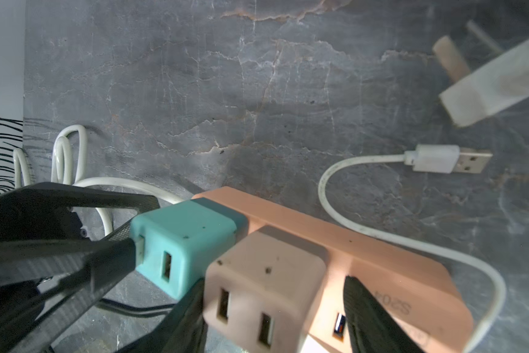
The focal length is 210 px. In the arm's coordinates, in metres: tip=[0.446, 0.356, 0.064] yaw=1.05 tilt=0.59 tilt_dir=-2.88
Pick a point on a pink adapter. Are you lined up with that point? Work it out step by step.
Pink adapter: pixel (267, 273)
Going straight down, the gripper lands at: (281, 287)
Offset right in the image ≈ 0.003 m
Offset up in the image ≈ 0.015 m
Image right, in the arm's axes = (cos(yaw), sin(yaw)) = (cos(1.05), sin(1.05)) = (0.498, 0.867)
Image up, in the arm's axes = (-sin(yaw), cos(yaw)) = (-0.867, 0.498)
Move = offset right · image right + offset up · image up = 0.003 · (0.498, 0.867) + 0.015 · (-0.867, 0.498) = (-0.012, 0.010) m
Target = tip + move = (0.446, 0.356) + (-0.012, 0.010) = (0.434, 0.366) m
Length of the move = √((-0.012)² + 0.010²) = 0.016 m
Lined up (within 0.02 m)? 0.016 < 0.02, so yes
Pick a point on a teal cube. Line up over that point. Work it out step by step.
Teal cube: pixel (186, 241)
Going straight down, the gripper lands at: (281, 287)
Offset right in the image ≈ -0.036 m
Offset up in the image ≈ 0.022 m
Image right, in the arm's axes = (cos(yaw), sin(yaw)) = (cos(1.05), sin(1.05)) = (0.498, 0.867)
Image up, in the arm's axes = (-sin(yaw), cos(yaw)) = (-0.867, 0.498)
Move = offset right · image right + offset up · image up = -0.036 · (0.498, 0.867) + 0.022 · (-0.867, 0.498) = (-0.037, -0.020) m
Target = tip + move = (0.446, 0.356) + (-0.037, -0.020) = (0.409, 0.336) m
Length of the move = √((-0.037)² + (-0.020)²) = 0.042 m
Already lined up (within 0.02 m)? 0.042 ≥ 0.02, so no
